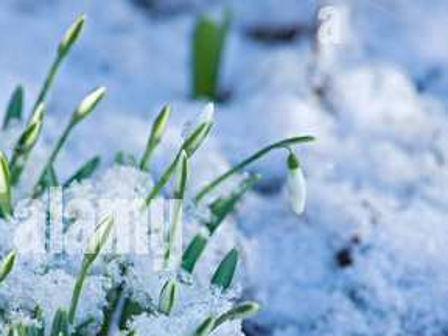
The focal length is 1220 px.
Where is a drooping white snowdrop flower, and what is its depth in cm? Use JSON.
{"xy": [296, 185], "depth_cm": 40.1}
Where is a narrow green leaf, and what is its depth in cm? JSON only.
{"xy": [209, 53], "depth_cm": 62.1}
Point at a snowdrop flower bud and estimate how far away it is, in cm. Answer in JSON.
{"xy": [0, 181], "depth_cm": 40.4}
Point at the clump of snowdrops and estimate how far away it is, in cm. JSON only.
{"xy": [41, 315], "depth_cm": 39.4}
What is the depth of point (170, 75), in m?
0.683
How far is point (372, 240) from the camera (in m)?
0.538
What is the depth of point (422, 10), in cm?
74.0
